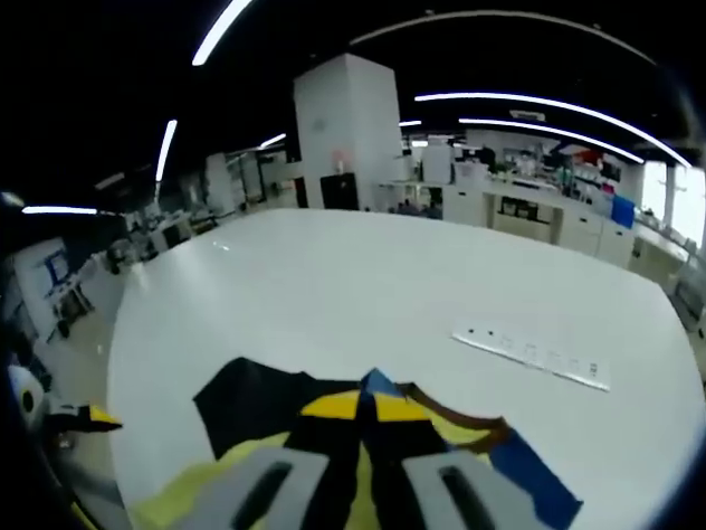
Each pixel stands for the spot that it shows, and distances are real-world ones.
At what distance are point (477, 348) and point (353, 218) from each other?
83.1 centimetres

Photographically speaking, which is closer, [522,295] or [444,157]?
[522,295]

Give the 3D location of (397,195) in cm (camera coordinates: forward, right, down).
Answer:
(290.8, 56.2, -90.9)

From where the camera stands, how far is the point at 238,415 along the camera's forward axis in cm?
22.7

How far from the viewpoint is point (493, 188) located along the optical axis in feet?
6.242

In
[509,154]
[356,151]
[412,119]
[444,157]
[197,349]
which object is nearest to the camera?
[197,349]

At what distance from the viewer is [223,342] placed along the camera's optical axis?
37.3 cm

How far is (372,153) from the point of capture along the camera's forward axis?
8.708 feet

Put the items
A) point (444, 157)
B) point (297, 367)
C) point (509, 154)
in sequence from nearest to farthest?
point (297, 367) → point (444, 157) → point (509, 154)

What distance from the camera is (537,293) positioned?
386mm

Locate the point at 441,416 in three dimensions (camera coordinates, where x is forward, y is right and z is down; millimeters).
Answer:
(209, 99, 168)

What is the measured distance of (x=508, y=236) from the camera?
68.3cm

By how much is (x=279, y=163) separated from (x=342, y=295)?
5376mm

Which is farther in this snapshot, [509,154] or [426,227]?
[509,154]

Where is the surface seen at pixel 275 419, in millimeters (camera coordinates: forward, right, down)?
(227, -96, 184)

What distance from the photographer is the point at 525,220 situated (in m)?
3.393

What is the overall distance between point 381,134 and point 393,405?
317.1 cm

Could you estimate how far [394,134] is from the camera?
286.8cm

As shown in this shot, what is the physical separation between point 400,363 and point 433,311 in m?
0.134

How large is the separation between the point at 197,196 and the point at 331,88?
394.3cm

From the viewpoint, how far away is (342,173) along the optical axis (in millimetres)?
2580

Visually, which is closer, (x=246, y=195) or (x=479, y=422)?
(x=479, y=422)

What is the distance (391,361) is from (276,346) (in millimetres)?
187
